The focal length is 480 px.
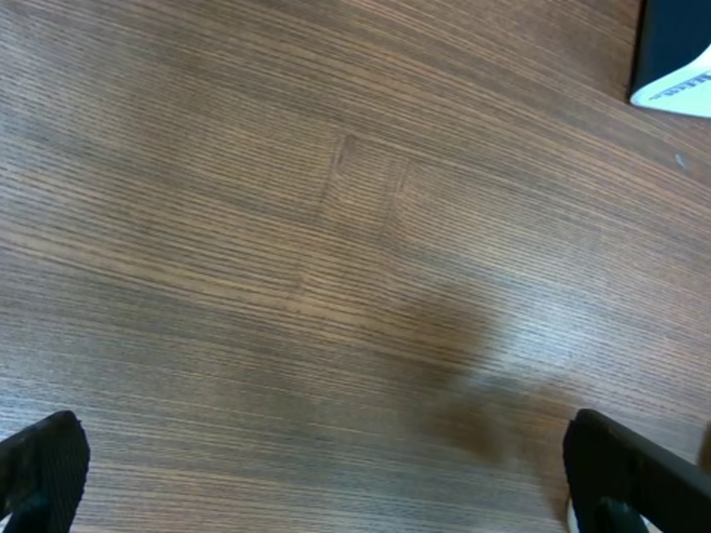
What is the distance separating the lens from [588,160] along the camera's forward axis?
0.941 feet

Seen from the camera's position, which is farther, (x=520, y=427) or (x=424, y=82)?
(x=520, y=427)

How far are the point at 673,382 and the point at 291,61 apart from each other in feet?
1.021

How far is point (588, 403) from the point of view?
306 millimetres

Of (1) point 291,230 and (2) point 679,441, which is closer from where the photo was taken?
(1) point 291,230

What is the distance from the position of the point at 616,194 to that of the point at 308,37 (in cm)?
20.2

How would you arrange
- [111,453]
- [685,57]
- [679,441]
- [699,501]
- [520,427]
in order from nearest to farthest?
[699,501] → [111,453] → [685,57] → [520,427] → [679,441]

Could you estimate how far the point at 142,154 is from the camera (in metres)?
0.214

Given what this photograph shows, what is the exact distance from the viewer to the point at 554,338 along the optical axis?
0.960 ft

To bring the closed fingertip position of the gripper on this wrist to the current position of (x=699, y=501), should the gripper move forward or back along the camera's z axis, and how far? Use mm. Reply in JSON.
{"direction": "back", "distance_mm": 31}

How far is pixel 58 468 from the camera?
84mm

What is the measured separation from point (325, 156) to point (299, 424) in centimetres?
13.8

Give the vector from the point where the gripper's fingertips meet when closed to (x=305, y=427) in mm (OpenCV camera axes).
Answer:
(-20, 50, 156)

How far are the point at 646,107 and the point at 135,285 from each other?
0.306 m

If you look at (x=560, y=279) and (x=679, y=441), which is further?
(x=679, y=441)

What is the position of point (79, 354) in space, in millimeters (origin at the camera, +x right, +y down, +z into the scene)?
(-128, 41, 214)

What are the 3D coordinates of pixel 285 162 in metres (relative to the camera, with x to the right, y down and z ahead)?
(-0.035, -0.051, 0.234)

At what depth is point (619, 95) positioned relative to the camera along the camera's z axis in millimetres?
289

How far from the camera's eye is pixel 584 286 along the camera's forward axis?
29.5cm

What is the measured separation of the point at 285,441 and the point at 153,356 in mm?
81

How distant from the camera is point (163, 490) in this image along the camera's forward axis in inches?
9.13

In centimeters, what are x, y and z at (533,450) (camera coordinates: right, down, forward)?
(10.8, 11.2, 29.6)

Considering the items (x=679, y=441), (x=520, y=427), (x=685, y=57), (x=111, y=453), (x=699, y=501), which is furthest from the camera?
(x=679, y=441)

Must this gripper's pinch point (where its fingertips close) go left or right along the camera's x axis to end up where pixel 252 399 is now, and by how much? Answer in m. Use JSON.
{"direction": "left", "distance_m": 0.046}

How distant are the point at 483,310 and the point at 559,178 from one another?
0.088 meters

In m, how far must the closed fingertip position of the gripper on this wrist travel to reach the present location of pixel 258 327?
0.150

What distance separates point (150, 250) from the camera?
8.63 inches
